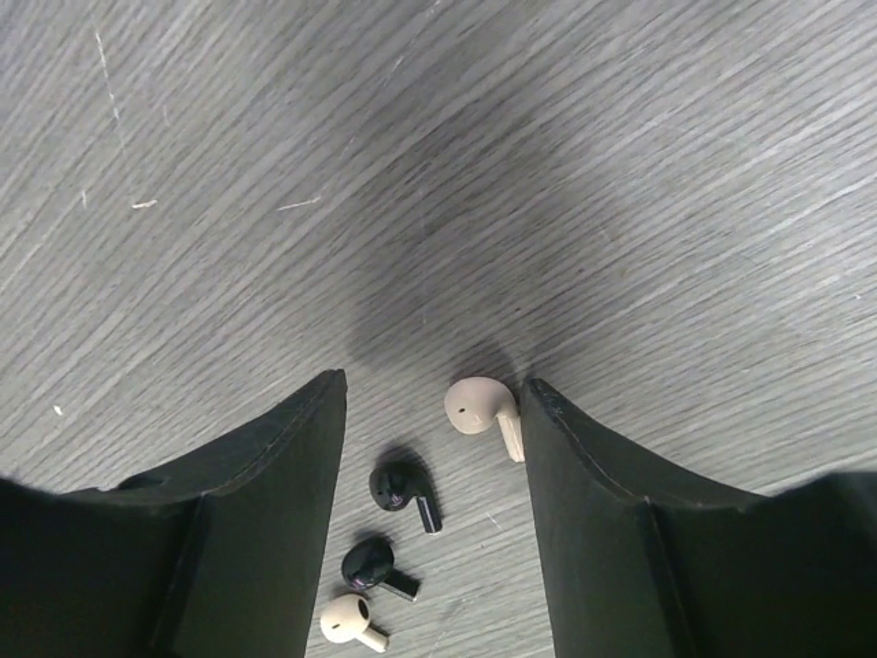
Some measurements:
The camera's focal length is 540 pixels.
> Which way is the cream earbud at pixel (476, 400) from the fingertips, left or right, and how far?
Right: 0.013 metres
